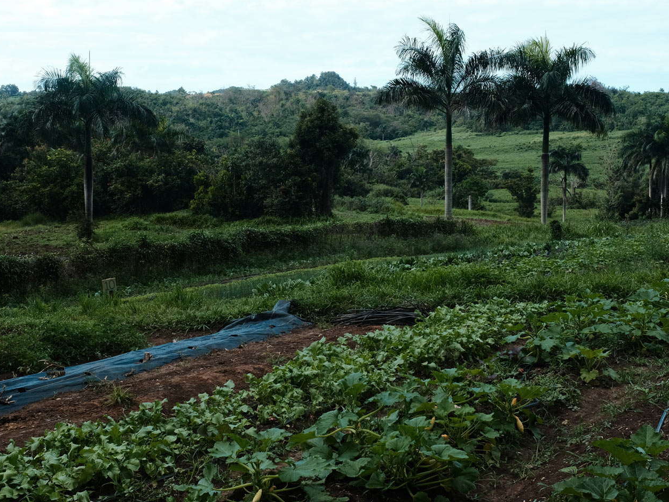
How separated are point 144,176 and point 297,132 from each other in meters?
8.88

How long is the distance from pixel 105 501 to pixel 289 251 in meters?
16.4

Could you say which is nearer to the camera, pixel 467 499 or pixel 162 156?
pixel 467 499

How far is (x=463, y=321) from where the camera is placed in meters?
6.49

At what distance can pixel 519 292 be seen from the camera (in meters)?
8.48

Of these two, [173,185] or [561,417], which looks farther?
[173,185]

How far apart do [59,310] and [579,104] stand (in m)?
22.3

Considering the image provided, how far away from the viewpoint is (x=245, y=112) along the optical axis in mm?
67313

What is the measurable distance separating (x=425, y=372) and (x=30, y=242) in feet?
67.7

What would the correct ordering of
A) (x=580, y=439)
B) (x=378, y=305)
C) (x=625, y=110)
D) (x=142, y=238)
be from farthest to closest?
(x=625, y=110)
(x=142, y=238)
(x=378, y=305)
(x=580, y=439)

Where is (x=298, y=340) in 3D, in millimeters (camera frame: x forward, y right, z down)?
(7214, -411, 1028)

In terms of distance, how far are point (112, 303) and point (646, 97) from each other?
71517mm

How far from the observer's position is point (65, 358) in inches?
275

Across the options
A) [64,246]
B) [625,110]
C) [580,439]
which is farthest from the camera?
[625,110]

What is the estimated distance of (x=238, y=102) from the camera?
79.3 m

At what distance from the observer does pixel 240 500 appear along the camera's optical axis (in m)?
3.13

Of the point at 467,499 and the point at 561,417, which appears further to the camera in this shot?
the point at 561,417

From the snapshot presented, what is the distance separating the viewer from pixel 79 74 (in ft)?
79.4

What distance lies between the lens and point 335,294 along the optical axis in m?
9.21

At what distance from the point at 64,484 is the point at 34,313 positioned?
8.37 m

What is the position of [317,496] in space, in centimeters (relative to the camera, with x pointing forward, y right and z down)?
(303, -8, 119)

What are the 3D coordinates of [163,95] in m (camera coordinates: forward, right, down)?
(67.31, -18.35, -16.61)

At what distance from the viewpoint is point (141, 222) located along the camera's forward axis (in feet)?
93.2
